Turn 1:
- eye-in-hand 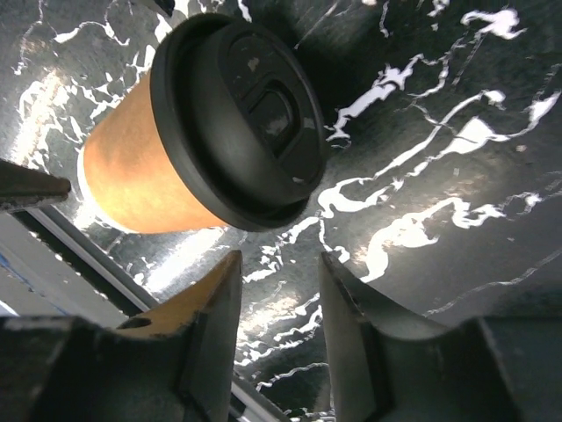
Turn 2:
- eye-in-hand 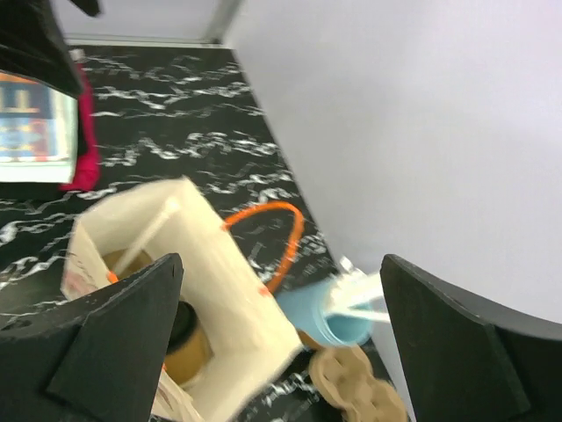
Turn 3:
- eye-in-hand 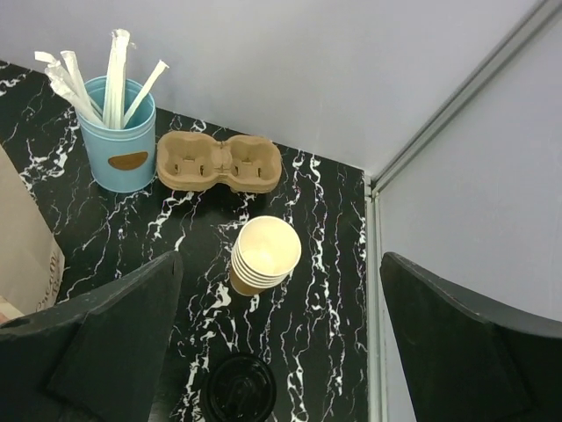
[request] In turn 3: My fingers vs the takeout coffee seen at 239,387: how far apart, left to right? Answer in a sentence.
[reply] That's 5.6 cm to the left.
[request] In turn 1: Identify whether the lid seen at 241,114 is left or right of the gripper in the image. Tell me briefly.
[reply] The lid seen at 241,114? left.
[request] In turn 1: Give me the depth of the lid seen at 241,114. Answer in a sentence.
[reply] The depth is 10.7 cm.
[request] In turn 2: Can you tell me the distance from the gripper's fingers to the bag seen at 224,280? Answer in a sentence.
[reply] Distance is 25.4 cm.
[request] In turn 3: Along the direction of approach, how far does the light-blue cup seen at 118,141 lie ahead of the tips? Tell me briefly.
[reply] Roughly 31.0 cm.
